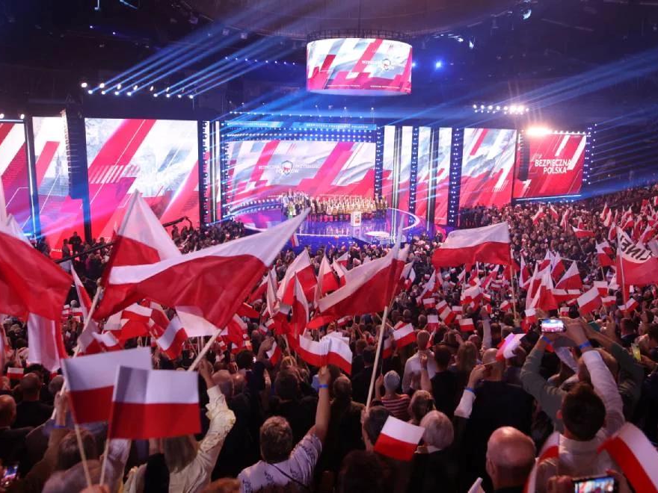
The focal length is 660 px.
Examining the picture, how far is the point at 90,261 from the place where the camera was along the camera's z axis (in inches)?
695

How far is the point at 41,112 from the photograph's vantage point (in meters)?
21.6

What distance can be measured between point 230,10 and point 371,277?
23693 mm

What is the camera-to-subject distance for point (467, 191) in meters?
37.8

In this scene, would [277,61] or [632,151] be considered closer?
[277,61]

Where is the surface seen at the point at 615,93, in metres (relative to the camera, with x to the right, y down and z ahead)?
(17.66, -9.43, 40.14)

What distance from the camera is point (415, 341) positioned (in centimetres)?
940

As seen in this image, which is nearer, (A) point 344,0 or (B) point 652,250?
(B) point 652,250

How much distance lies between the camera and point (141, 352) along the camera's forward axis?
3128mm

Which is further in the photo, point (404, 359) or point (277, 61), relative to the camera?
point (277, 61)

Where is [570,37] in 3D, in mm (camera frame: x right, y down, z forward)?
(10847, -9366, 29208)

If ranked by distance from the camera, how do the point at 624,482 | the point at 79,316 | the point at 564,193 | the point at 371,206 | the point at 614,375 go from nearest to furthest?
1. the point at 624,482
2. the point at 614,375
3. the point at 79,316
4. the point at 371,206
5. the point at 564,193

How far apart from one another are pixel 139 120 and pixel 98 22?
6.55m

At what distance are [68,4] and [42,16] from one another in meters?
0.75

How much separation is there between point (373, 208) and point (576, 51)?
12138mm

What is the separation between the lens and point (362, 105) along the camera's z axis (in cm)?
3509

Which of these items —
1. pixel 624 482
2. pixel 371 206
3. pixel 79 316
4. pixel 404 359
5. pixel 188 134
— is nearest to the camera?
pixel 624 482

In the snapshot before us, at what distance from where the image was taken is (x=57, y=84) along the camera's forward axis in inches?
845

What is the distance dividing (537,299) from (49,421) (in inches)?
276

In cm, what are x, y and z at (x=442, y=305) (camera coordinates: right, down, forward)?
(187, 97, 1079)

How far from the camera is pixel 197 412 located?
3.14 metres

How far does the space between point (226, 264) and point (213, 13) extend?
2374cm

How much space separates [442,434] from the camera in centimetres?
391
